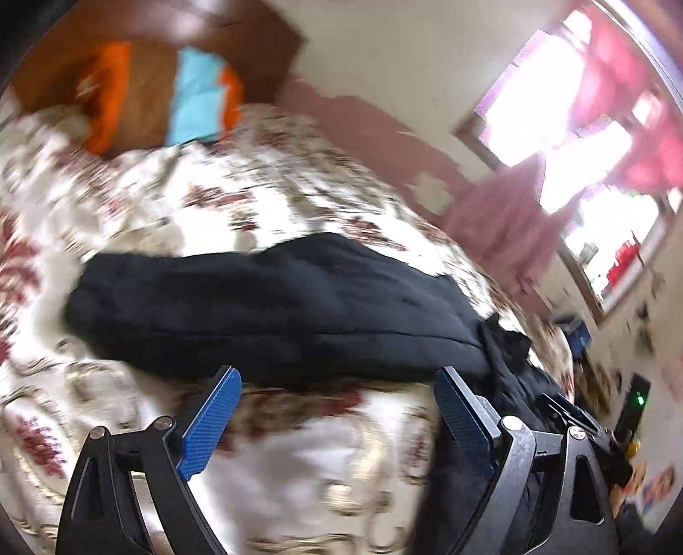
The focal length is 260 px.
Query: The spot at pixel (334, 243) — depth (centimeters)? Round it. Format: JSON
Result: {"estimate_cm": 28}
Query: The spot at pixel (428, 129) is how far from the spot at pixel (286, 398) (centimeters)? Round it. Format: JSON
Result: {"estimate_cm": 132}
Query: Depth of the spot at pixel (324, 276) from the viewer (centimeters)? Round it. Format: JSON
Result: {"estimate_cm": 24}
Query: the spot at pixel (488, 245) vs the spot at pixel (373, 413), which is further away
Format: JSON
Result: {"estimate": "spot at pixel (488, 245)"}
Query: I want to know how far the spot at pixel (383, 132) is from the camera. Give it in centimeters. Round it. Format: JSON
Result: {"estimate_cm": 109}
